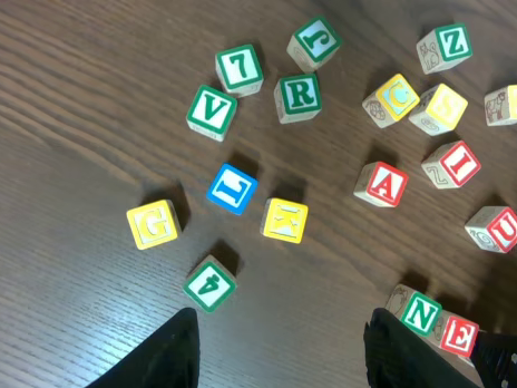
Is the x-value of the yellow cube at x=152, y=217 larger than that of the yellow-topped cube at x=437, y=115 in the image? No.
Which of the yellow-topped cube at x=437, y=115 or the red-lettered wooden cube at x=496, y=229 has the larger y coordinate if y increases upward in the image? The yellow-topped cube.
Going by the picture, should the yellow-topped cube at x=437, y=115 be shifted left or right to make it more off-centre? Right.
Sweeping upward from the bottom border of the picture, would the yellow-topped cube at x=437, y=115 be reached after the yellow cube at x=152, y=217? Yes.
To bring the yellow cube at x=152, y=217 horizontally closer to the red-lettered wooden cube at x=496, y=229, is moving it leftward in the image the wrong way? Yes.
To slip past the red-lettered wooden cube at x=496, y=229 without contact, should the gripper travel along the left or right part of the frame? Left.
